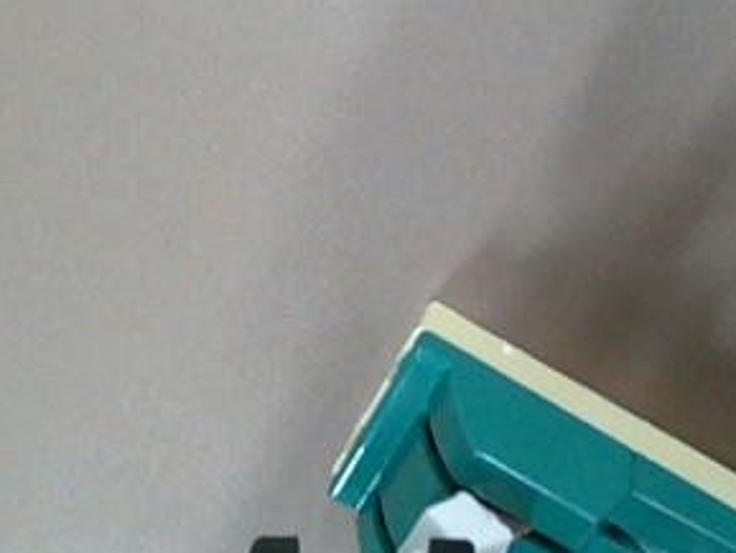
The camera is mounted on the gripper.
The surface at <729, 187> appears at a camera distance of 20 centimeters.
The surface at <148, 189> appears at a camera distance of 23 centimeters.
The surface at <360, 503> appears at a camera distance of 21 centimeters.
